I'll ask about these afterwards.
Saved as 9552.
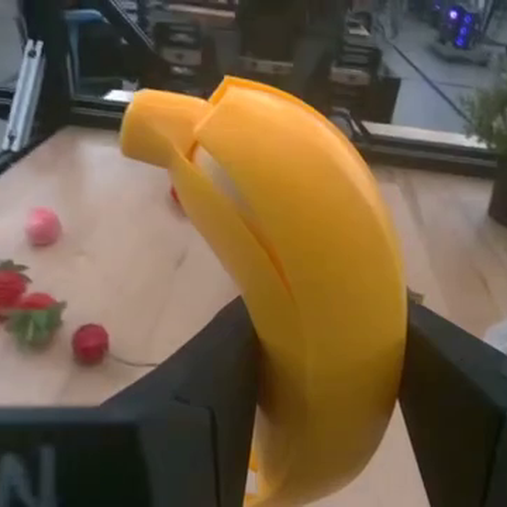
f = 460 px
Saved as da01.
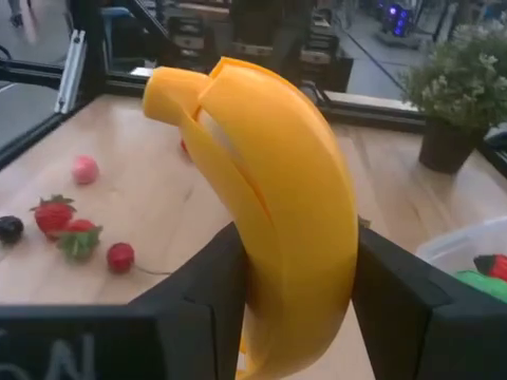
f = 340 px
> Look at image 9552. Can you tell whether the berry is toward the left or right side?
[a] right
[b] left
b
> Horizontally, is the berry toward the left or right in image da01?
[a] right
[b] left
b
